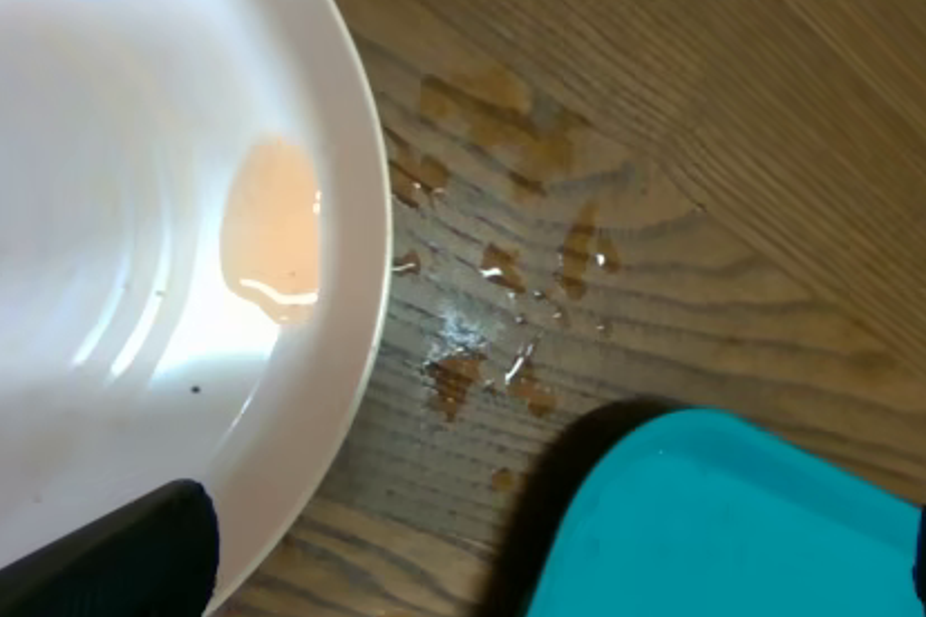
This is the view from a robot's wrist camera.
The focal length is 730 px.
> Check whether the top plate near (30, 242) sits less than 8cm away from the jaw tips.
no
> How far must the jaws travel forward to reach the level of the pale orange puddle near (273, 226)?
7.9cm
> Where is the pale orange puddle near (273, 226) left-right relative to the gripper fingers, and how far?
left: 6.5cm
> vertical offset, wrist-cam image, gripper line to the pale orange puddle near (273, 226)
up: 0.8cm
